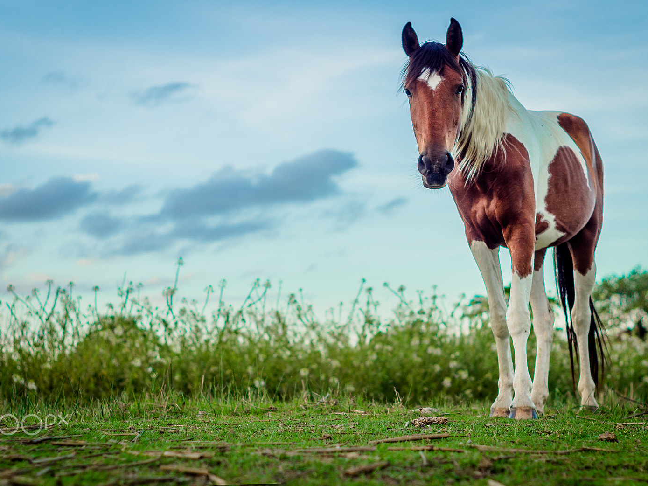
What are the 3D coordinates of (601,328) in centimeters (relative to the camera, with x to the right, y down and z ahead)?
(330, 102, 665)

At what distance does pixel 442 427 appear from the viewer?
3.19 metres

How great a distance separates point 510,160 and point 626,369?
25.5 ft

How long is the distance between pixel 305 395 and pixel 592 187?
140 inches

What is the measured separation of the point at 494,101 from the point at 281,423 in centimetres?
296

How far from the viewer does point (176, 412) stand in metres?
4.39

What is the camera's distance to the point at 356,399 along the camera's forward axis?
204 inches

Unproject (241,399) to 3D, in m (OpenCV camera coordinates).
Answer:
(-0.73, 1.39, 4.97)

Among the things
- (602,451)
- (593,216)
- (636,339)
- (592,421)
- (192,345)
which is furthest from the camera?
(636,339)

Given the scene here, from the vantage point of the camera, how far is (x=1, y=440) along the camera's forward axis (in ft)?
8.33

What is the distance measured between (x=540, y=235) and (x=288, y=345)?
3858 millimetres

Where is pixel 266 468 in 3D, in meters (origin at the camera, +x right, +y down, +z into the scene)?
(-0.21, 0.80, 1.99)

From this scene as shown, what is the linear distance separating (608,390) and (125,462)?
7902 mm

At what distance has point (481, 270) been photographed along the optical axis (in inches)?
185

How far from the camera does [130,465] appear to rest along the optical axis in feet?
6.64

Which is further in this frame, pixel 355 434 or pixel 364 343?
pixel 364 343

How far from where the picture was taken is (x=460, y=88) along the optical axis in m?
4.08

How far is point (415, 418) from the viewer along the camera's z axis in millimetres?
3797

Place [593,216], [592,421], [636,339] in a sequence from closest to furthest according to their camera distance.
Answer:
[592,421], [593,216], [636,339]

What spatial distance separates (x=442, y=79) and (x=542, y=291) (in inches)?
104

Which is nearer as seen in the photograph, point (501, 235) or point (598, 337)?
point (501, 235)

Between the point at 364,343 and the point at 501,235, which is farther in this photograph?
the point at 364,343

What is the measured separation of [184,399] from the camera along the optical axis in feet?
16.8
